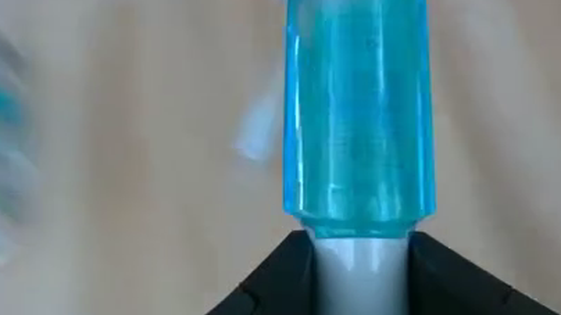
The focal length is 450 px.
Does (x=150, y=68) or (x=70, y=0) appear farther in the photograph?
(x=70, y=0)

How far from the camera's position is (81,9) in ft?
1.205

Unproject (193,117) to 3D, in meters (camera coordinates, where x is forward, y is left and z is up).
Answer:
(0.285, 0.053, 0.025)

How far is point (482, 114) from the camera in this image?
0.217m

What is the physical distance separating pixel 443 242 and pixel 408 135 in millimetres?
124

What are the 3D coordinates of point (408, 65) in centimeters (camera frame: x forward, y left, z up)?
(10.0, -2.9, 2.1)

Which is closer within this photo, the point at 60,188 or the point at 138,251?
the point at 138,251

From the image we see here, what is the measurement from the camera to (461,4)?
243 millimetres

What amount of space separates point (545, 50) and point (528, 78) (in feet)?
0.057

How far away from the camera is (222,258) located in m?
0.242

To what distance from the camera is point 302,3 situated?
0.108 meters

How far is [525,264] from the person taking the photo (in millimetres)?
186

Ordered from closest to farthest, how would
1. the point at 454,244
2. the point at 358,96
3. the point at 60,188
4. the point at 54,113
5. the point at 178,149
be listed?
the point at 358,96 → the point at 454,244 → the point at 178,149 → the point at 60,188 → the point at 54,113

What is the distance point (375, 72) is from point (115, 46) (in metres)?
0.282

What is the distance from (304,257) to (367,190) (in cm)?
1.9

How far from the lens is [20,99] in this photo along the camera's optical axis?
35.4 cm

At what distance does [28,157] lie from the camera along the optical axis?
1.075 ft

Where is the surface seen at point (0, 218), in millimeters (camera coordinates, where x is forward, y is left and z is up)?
(316, 187, -41)

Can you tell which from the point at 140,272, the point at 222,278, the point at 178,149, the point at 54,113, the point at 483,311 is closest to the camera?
the point at 483,311

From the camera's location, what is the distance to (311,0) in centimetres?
10.7

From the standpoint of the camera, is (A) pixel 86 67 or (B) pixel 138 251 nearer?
(B) pixel 138 251

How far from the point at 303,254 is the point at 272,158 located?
16.3 centimetres

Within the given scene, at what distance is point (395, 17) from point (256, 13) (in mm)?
210
